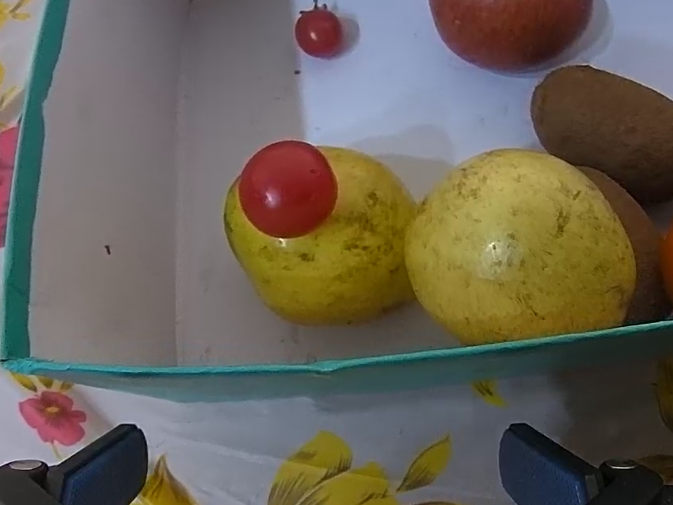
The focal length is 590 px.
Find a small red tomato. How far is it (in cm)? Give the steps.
Pixel: (286, 180)
Endpoints: (242, 209), (332, 169)
Span in the image = sqrt((332 - 242)**2 + (209 - 169)**2) = 98 px
True span ~ 2.7 cm
Distance = focal length * true span / span in the image = 590 * 2.7 / 98 = 16.3 cm
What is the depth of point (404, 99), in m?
0.242
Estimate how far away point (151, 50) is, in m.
0.229
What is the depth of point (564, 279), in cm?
13.9
